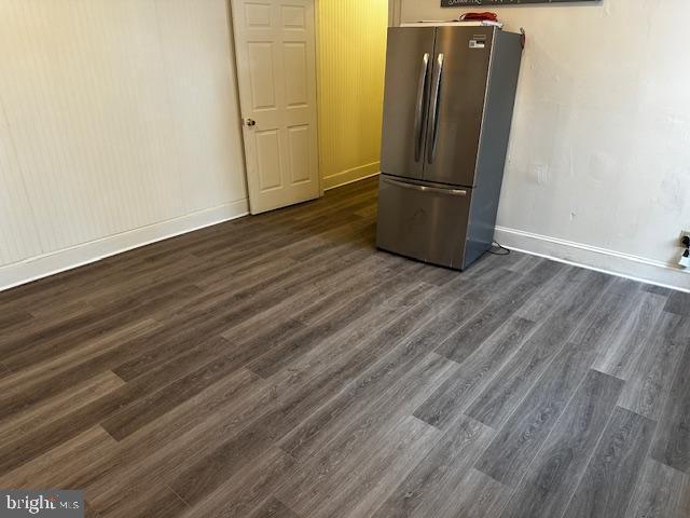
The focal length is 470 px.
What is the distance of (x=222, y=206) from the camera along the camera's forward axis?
4496mm

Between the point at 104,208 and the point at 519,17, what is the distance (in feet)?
11.4

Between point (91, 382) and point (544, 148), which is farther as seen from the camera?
point (544, 148)

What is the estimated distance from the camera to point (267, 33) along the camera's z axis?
427cm

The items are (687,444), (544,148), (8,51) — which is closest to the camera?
(687,444)

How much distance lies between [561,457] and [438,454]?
1.68ft

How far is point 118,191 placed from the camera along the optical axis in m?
3.68

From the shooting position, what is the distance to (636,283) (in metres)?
3.39

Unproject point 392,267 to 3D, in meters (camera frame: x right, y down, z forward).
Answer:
(0.37, 0.06, 3.63)

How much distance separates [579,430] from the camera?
2.09m

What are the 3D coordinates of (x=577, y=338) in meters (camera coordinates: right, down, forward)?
(1.36, 0.47, 2.73)

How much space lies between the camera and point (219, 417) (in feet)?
7.02

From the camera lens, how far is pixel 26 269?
3312mm

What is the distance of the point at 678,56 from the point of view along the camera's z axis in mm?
2945

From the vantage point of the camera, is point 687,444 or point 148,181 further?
point 148,181

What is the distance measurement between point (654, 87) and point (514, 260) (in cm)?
149

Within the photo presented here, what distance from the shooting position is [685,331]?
2799 mm

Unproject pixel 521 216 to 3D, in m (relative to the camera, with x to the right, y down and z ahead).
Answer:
(1.45, -0.35, 3.84)

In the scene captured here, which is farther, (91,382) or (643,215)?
(643,215)

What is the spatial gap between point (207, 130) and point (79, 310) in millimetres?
1938

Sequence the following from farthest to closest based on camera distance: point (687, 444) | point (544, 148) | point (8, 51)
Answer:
point (544, 148), point (8, 51), point (687, 444)

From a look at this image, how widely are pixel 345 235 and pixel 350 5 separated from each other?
2.84 meters

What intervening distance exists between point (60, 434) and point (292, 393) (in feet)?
3.36
